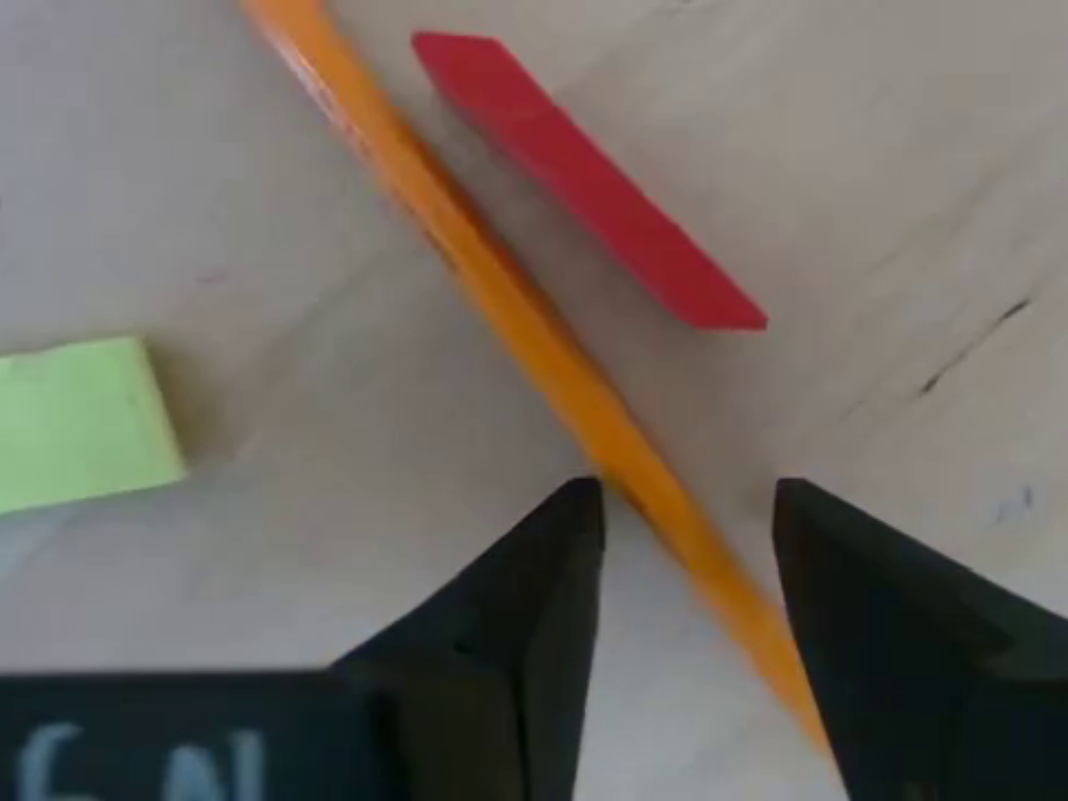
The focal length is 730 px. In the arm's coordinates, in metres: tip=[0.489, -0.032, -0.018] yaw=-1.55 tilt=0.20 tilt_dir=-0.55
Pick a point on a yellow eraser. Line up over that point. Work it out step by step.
Yellow eraser: at (36, 426)
Going straight down, the gripper lands at: (687, 519)
Offset right in the picture: about -0.079 m
Offset up in the picture: about 0.020 m
Picture right, in the arm's axes = (cos(yaw), sin(yaw)) = (cos(-1.55), sin(-1.55)) = (0.021, -1.000)
Picture up, in the arm's axes = (-sin(yaw), cos(yaw)) = (1.000, 0.021)
Move = offset right * picture right + offset up * picture up = -0.079 * (0.021, -1.000) + 0.020 * (1.000, 0.021) = (0.018, 0.079) m
Goal = tip + move = (0.489, -0.032) + (0.018, 0.079) = (0.507, 0.047) m
Length of the move = sqrt(0.018^2 + 0.079^2) = 0.081 m
Lined up to begin with (within 0.02 m)? 0.081 >= 0.02, so no
